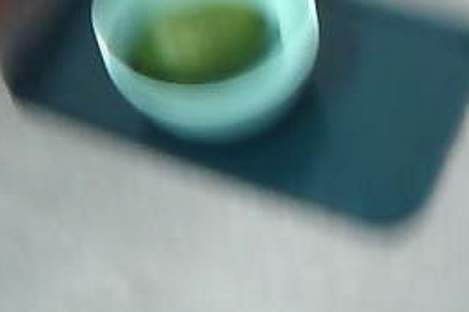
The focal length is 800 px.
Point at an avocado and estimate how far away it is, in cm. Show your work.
Pixel: (197, 41)
Endpoints: (134, 41), (271, 41)
Span in pixels = 271 − 134 = 137 px
Physical span ≈ 7.5 cm
Depth = focal length × physical span ÷ span in pixels = 800 × 7.5 ÷ 137 = 43.8 cm
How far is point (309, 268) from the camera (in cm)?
43.2
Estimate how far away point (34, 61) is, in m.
0.500
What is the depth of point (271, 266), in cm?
43.3
